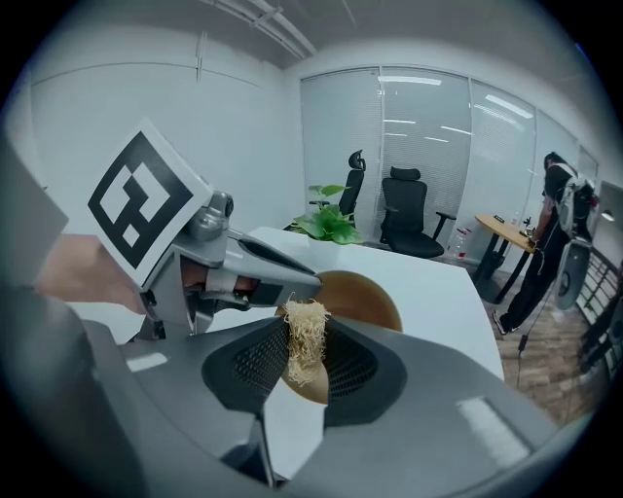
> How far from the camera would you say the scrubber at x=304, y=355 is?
Approximately 8.5 centimeters.
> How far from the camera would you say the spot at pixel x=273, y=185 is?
Approximately 174.6 centimeters.
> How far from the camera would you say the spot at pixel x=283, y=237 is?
Approximately 61.2 centimeters.
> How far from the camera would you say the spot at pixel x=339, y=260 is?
Approximately 45.9 centimeters.
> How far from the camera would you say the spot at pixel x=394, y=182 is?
Approximately 135.9 centimeters.
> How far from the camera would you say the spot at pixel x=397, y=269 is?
Approximately 40.0 centimeters.
